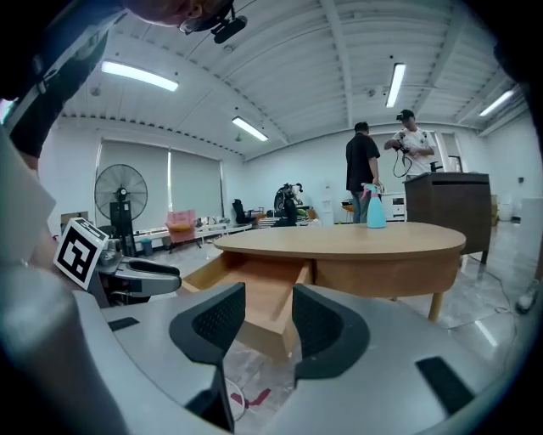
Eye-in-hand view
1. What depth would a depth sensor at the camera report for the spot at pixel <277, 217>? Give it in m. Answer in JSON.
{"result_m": 3.69}
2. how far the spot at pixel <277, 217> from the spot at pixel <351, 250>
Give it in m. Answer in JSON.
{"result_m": 3.43}
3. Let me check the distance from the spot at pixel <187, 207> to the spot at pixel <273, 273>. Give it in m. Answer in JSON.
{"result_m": 3.45}
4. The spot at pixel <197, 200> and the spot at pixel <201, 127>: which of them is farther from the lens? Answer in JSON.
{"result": "spot at pixel <197, 200>"}
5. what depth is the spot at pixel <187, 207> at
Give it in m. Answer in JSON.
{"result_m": 3.01}
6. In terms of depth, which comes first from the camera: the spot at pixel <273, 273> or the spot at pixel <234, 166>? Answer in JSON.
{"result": "spot at pixel <273, 273>"}
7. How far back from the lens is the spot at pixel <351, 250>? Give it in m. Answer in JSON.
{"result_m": 0.26}
